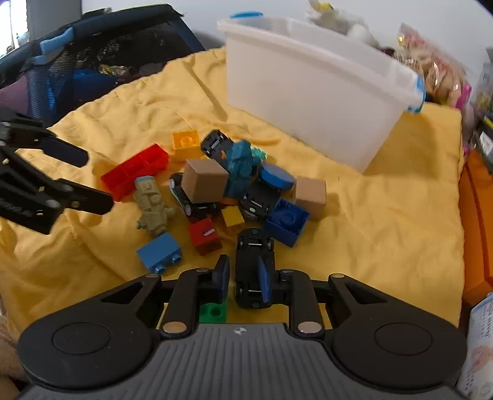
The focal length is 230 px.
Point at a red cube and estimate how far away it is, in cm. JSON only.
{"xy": [206, 241], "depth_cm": 16.7}
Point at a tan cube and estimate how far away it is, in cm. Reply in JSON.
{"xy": [204, 181], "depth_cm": 17.8}
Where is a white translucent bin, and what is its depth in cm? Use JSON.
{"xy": [326, 88], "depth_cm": 21.1}
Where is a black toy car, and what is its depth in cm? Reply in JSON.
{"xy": [196, 213], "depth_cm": 18.4}
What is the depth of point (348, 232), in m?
0.203
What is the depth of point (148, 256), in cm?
15.6
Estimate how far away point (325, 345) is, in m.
0.046
